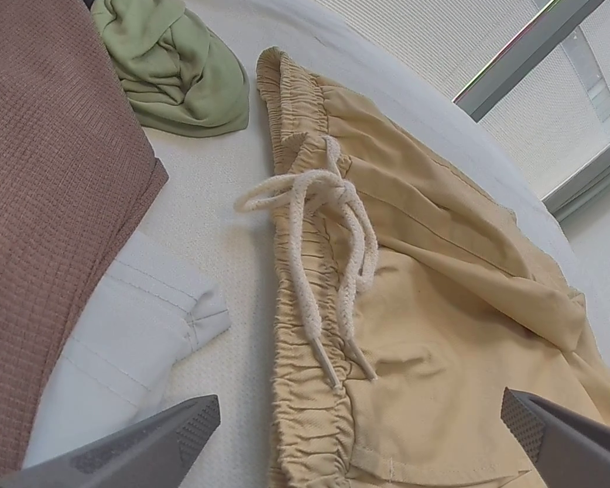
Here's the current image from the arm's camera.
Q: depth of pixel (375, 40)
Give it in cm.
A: 107.0
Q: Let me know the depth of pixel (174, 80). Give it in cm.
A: 15.8
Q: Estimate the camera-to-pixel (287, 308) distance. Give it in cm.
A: 11.7
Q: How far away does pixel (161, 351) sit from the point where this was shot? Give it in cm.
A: 8.8
